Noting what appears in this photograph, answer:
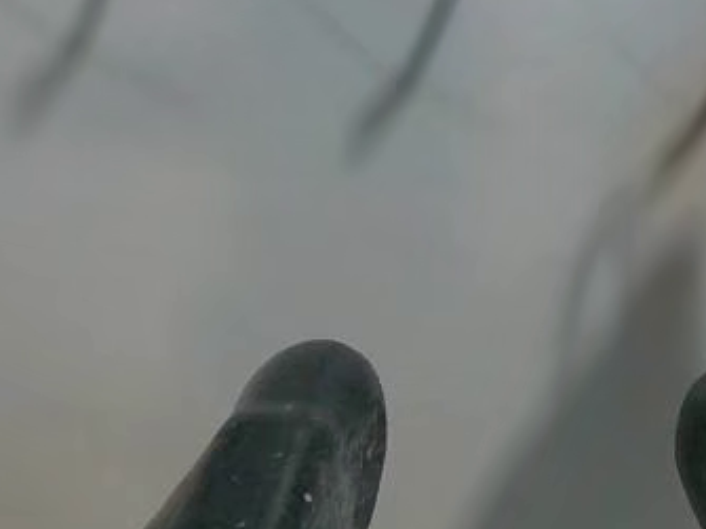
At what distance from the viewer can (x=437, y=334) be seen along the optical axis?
176mm

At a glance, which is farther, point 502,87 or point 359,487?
point 502,87

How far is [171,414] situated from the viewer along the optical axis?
18.2 cm

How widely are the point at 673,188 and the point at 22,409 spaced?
13.9 centimetres

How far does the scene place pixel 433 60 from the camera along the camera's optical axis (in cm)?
16.1

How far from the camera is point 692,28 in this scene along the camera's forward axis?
159mm

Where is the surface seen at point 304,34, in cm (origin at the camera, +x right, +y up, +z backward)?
(-0.8, 4.1, -16.0)

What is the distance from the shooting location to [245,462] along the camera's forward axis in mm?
72

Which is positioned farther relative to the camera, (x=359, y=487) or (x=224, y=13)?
(x=224, y=13)

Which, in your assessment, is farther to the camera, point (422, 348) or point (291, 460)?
point (422, 348)

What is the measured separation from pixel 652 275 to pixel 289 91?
0.081 m

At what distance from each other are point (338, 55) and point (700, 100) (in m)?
0.070

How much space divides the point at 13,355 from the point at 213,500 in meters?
0.123

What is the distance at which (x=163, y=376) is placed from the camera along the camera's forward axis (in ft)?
0.588

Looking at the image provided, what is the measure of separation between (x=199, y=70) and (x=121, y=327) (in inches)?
2.06

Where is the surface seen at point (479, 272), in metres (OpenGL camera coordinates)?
(0.026, -0.002, -0.172)

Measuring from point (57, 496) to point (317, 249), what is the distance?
78 mm

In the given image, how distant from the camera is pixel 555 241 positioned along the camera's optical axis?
17.1 cm

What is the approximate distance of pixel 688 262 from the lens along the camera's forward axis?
0.172 meters

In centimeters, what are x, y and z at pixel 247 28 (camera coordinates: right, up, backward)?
(-1.8, 4.2, -16.1)

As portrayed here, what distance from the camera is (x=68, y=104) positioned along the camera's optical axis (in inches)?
6.49
